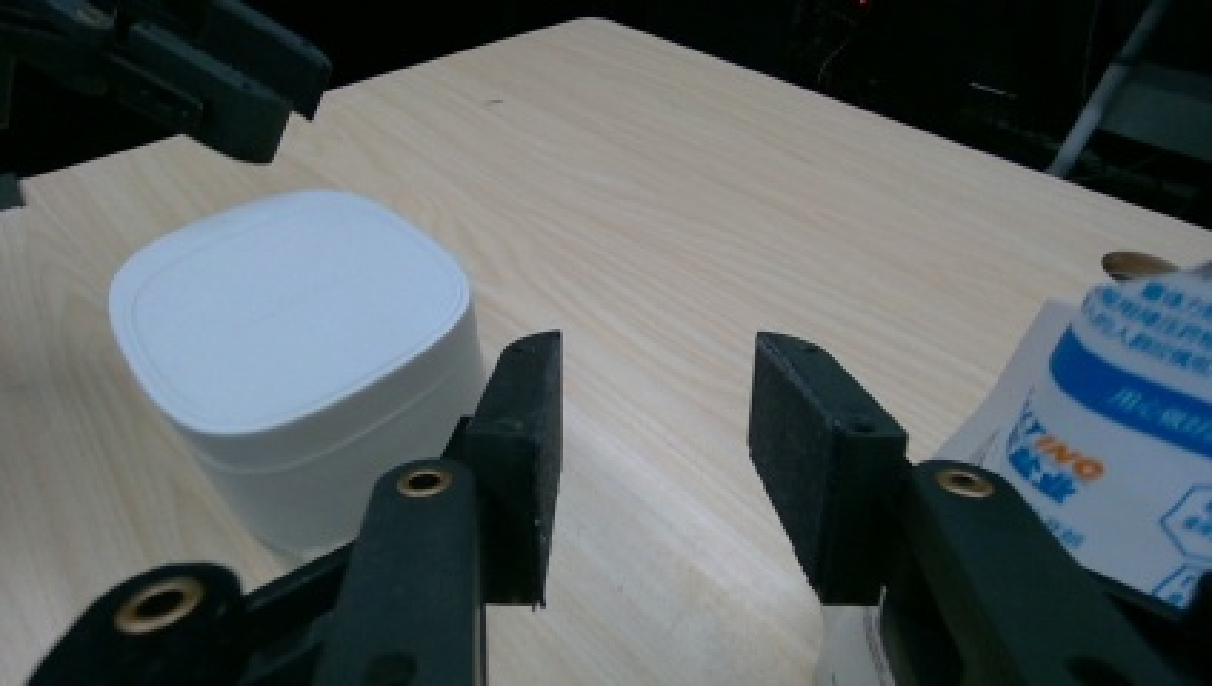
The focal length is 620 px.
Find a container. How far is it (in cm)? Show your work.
Position in the image: (292, 315)
Edge pixels: (186, 438), (439, 247)
Apparent span = sqrt((439 - 186)**2 + (438 - 247)**2) = 317 px
Real span ~ 7.1 cm
Distance from the camera = focal length * real span / apparent span = 620 * 7.1 / 317 = 13.9 cm
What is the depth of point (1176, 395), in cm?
8.2
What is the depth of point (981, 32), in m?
1.552
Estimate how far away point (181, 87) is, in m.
0.169
